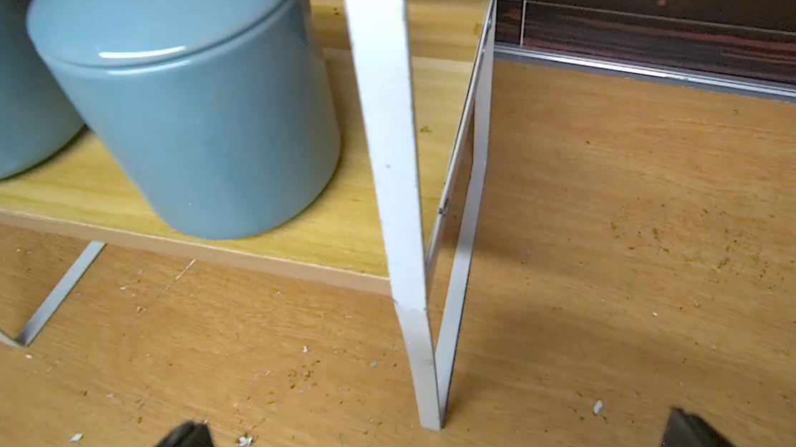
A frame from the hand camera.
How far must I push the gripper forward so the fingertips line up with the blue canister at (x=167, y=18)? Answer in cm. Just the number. 6.2
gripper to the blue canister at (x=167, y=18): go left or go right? left
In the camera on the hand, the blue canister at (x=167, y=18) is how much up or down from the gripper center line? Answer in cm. up: 6.6
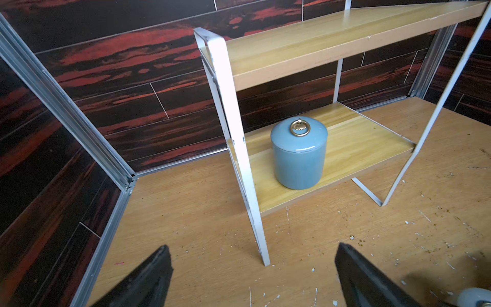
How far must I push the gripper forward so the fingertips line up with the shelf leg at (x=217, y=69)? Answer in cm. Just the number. 7.1
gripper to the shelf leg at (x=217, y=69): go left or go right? left
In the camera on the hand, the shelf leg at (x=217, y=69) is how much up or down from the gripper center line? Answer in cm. up: 8.4
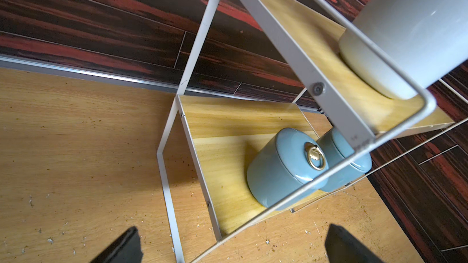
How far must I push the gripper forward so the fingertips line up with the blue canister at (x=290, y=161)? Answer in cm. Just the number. 10.4
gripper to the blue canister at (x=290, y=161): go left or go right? right
